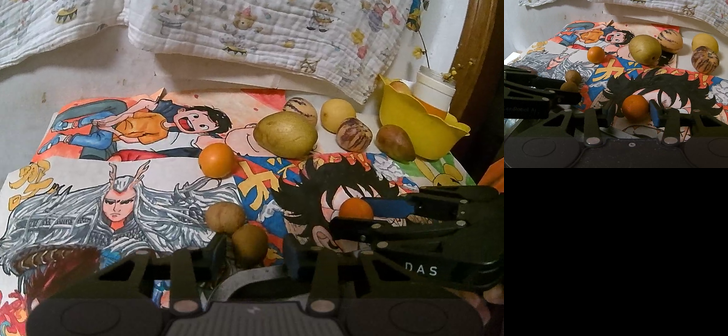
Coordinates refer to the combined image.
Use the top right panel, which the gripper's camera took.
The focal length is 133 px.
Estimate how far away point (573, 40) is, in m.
0.336
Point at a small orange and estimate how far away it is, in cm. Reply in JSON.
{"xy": [635, 108], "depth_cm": 14.9}
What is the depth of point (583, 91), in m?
0.201
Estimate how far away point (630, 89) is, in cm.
20.4
